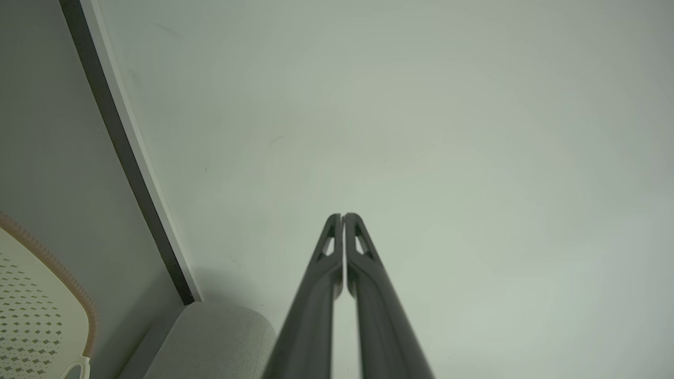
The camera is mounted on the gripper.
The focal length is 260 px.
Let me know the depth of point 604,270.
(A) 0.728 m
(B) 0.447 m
(A)
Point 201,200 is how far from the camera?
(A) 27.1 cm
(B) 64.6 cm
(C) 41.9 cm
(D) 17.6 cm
(B)
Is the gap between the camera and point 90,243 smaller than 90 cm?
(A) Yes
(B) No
(A)
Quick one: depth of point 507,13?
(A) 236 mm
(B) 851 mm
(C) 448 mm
(C)
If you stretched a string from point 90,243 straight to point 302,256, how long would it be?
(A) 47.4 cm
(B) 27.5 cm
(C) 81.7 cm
(A)
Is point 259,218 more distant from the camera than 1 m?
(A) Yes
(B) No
(B)
